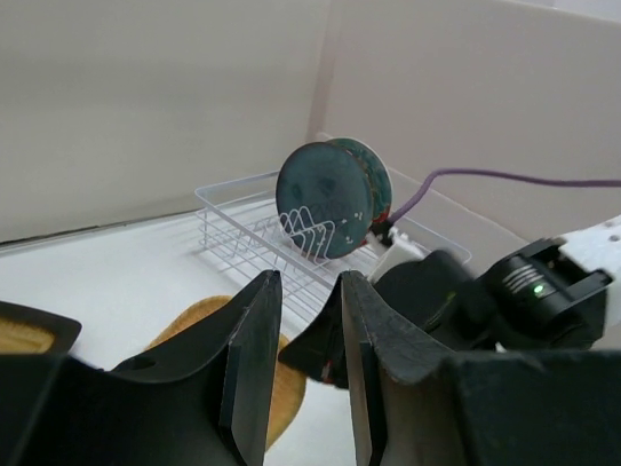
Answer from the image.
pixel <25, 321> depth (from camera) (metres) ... 0.540
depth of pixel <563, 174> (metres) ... 0.750
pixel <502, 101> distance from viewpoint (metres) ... 0.789
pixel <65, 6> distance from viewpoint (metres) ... 0.610
